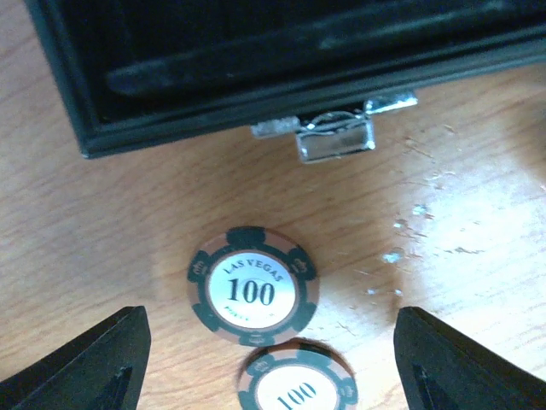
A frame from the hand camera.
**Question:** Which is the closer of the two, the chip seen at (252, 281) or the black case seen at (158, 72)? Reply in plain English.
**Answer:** It looks like the black case is nearer.

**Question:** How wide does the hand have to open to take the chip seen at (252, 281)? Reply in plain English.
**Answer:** The chip seen at (252, 281): about 4.0 cm.

